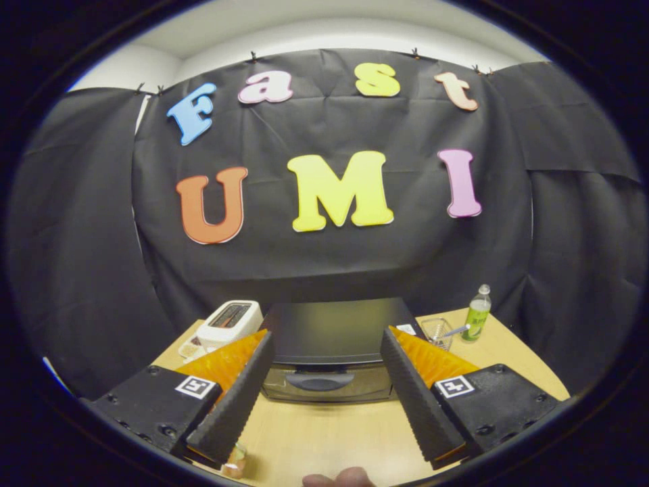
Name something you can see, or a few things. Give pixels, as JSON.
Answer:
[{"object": "light wooden table", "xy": [330, 433]}]

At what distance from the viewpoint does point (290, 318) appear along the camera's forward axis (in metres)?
0.427

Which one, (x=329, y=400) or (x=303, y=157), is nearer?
(x=329, y=400)

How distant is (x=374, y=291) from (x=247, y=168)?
674mm

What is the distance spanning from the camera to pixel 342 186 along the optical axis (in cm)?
73.4

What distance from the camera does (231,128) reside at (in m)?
0.727

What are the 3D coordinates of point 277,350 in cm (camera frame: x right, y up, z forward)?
(-8.0, -20.5, 32.6)

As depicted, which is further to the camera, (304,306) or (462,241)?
(462,241)

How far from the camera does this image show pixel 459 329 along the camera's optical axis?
0.398m

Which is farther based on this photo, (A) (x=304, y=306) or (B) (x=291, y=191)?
(B) (x=291, y=191)

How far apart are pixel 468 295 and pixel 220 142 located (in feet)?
4.024

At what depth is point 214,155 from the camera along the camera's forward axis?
732 mm

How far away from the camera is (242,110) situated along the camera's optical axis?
72.3 centimetres

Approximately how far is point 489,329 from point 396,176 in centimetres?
67.0

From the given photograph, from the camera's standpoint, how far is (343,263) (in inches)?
28.54

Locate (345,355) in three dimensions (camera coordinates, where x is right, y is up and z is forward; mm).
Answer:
(32, -199, 303)

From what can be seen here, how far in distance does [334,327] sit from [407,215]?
0.520m

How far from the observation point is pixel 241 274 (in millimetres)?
730
